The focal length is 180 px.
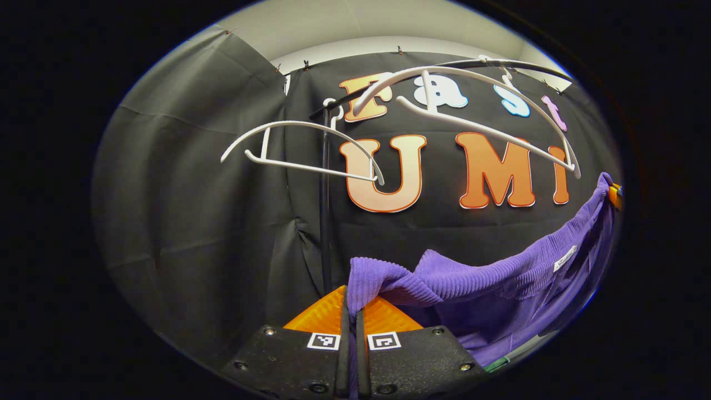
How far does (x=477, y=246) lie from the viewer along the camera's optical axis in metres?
0.479

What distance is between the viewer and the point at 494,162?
0.443 metres

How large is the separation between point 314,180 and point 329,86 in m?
0.526

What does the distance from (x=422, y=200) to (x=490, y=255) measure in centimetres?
34.7

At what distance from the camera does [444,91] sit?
20.01 inches

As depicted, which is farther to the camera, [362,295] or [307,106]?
[307,106]

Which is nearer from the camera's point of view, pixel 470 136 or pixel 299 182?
pixel 470 136

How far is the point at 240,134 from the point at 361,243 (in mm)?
638

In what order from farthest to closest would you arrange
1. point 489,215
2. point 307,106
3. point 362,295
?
point 307,106 → point 489,215 → point 362,295

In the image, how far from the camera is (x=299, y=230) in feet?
2.417

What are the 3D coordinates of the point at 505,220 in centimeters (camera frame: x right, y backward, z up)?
(51.5, -44.0, -6.8)

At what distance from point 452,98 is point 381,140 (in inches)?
14.36

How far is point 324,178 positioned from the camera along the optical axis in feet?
1.057

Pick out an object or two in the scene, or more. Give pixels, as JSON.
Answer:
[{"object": "purple ribbed knit garment", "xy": [478, 283]}, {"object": "dark rail", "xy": [500, 64]}]

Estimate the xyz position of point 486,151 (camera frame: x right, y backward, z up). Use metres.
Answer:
(0.441, -0.449, 0.194)

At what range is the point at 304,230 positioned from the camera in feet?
2.406

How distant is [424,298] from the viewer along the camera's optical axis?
0.107 meters

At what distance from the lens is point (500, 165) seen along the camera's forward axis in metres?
0.436
